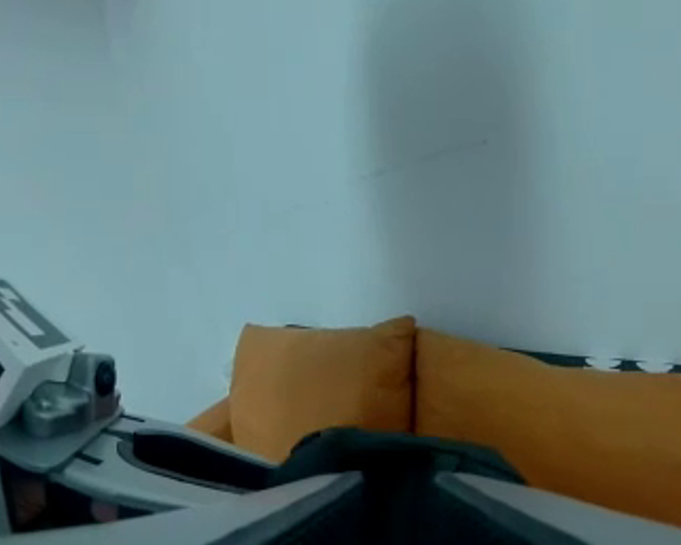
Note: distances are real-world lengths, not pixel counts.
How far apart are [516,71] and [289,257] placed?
1.859 feet

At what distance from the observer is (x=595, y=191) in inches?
10.68

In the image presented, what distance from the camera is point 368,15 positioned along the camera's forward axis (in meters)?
0.400

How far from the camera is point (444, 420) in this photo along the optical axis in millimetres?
332

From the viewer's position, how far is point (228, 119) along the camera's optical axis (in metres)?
0.727

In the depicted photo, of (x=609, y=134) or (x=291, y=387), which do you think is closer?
(x=609, y=134)

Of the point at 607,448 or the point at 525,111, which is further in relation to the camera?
the point at 525,111

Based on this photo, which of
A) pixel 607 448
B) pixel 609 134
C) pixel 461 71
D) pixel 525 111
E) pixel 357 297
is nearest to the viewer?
pixel 607 448

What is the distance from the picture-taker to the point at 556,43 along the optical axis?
0.822 ft

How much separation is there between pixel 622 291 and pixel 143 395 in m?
1.529

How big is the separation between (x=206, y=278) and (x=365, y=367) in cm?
87.6

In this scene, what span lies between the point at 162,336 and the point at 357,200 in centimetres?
108.9

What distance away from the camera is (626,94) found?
21.8 centimetres

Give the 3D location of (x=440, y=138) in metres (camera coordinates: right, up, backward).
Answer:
(0.124, 0.177, -0.390)

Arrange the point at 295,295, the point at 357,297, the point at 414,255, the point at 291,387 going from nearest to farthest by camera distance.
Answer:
1. the point at 414,255
2. the point at 291,387
3. the point at 357,297
4. the point at 295,295

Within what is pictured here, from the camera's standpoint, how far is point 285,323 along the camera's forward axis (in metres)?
0.844

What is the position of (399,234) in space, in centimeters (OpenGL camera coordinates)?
(9.1, 6.0, -49.2)

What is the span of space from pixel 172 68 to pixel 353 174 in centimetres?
74.9

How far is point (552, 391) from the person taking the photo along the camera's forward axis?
0.244 metres

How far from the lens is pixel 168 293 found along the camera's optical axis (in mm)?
1255

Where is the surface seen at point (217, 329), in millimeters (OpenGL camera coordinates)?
(-492, -219, -1259)

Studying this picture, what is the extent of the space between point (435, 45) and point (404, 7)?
76 millimetres
